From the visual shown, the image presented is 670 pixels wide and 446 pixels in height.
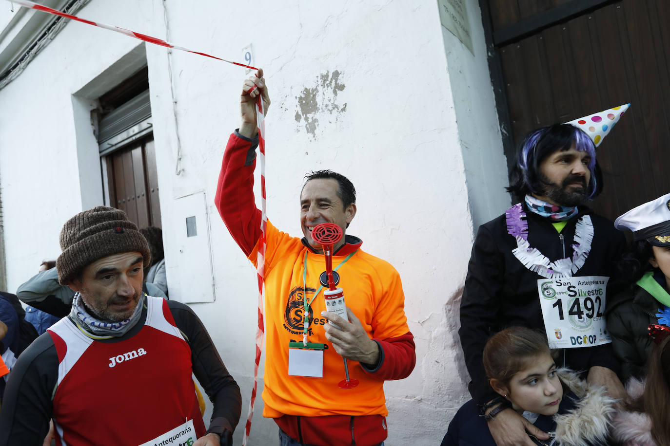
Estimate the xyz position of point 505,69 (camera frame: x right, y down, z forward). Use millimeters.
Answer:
(1068, -964, 2811)

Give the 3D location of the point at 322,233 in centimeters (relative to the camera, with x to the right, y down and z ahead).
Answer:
(-5, 4, 171)

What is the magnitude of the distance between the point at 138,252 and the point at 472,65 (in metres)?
2.10

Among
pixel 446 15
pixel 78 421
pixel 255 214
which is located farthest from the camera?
pixel 446 15

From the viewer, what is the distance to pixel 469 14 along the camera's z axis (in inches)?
107

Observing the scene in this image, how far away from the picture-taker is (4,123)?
6.43 m

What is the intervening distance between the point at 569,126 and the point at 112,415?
80.8 inches

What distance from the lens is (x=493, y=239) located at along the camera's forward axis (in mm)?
1911

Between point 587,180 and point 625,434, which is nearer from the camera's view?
point 625,434

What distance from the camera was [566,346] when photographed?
1781 mm

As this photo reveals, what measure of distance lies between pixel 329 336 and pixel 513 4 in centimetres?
235

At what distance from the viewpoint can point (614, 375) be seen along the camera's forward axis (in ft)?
5.69

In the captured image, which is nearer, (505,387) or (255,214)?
(505,387)

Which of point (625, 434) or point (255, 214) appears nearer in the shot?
point (625, 434)

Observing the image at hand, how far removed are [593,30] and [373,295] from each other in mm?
1968

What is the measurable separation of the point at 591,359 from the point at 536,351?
0.36 metres

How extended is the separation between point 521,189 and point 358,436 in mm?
1270

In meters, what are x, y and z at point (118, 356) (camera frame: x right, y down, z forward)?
(-0.71, 0.44, 1.47)

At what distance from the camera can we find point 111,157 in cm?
542

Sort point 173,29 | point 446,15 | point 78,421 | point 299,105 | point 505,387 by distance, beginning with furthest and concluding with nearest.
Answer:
1. point 173,29
2. point 299,105
3. point 446,15
4. point 505,387
5. point 78,421

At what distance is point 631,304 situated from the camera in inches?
68.9

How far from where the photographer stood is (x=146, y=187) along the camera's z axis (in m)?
4.98

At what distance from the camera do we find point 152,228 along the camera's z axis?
169 inches
